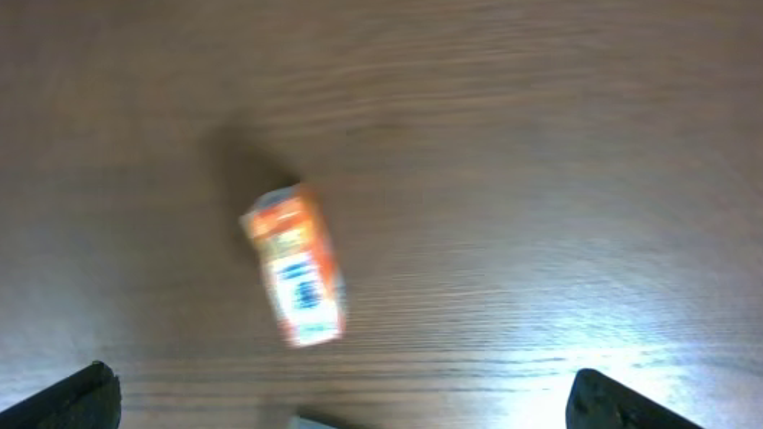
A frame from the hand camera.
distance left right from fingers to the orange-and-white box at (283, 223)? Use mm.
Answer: 28 millimeters left
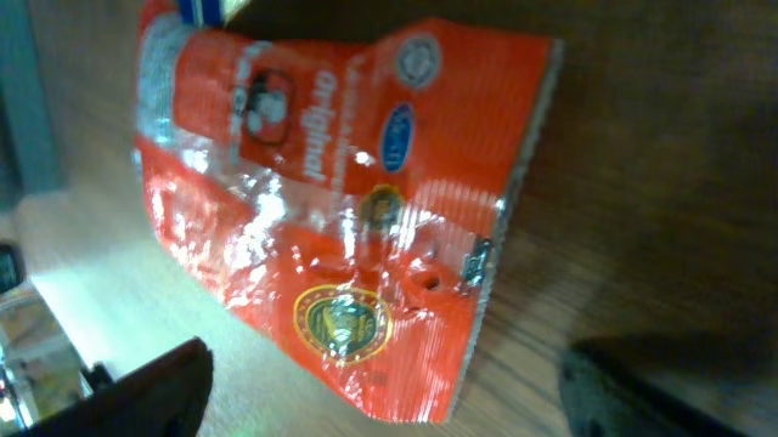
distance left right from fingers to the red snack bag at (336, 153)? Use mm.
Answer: 11 millimeters left
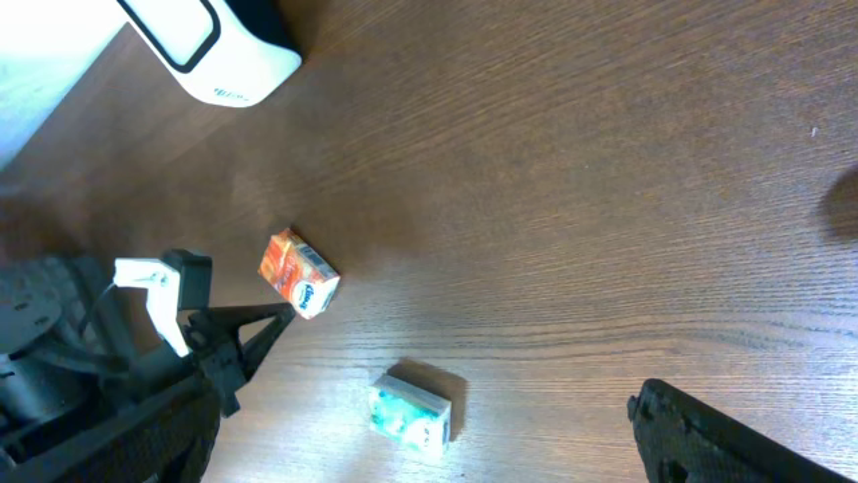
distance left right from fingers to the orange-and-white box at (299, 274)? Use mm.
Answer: 119 millimeters left
